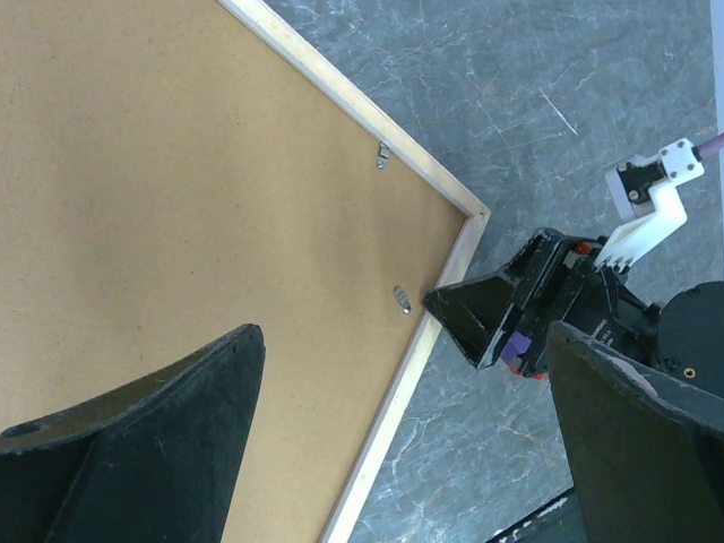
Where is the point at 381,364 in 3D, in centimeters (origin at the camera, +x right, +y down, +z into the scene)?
(1.6, 6.9, 36.4)

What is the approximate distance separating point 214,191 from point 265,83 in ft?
0.258

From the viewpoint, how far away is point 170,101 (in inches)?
11.45

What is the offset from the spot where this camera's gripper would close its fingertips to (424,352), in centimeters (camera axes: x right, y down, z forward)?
(3.7, 4.4, 22.8)

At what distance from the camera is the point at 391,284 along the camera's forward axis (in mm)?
368

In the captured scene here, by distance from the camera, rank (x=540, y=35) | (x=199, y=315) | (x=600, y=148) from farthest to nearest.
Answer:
(x=600, y=148)
(x=540, y=35)
(x=199, y=315)

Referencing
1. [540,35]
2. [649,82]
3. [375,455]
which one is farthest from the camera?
[649,82]

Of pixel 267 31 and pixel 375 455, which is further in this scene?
pixel 375 455

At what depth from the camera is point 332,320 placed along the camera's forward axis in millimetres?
342

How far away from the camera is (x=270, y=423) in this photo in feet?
1.053

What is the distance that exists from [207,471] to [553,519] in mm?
479

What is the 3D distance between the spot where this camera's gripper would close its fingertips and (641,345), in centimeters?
18.7

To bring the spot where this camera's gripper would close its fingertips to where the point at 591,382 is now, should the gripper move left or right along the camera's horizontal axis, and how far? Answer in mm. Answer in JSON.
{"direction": "right", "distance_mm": 40}

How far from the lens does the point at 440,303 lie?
1.163 ft

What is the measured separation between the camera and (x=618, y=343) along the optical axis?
0.272 meters

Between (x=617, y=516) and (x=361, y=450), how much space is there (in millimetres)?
281

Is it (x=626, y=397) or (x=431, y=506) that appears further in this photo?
(x=431, y=506)

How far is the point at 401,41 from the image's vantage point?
382mm

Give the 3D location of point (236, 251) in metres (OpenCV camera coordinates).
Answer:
(-0.076, -0.012, 0.309)

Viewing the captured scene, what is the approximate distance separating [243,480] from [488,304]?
0.192 meters

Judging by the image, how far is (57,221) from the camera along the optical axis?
10.42 inches

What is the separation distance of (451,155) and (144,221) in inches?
9.59

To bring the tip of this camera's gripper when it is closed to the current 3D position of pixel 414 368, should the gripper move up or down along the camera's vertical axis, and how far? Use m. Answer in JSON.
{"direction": "down", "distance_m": 0.055}

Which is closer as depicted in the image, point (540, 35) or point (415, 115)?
point (415, 115)

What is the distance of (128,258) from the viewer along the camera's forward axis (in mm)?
280

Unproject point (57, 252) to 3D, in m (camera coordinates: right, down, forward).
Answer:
(-0.155, -0.010, 0.265)

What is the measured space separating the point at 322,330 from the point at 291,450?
0.081 meters
